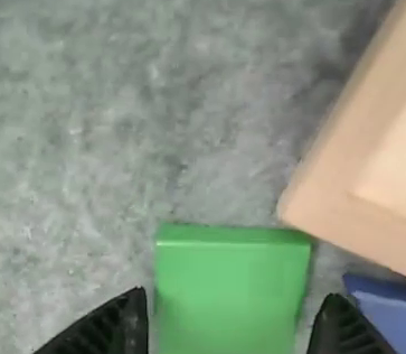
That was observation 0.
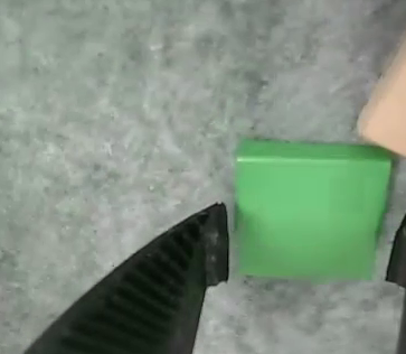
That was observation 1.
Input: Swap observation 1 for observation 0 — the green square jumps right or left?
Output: Left.
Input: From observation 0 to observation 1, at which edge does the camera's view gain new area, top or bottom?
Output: Bottom.
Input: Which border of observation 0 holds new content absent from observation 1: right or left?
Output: Right.
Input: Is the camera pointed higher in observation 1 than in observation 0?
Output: No.
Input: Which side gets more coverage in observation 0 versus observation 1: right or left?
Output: Right.
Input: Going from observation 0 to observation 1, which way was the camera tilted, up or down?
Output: Down.
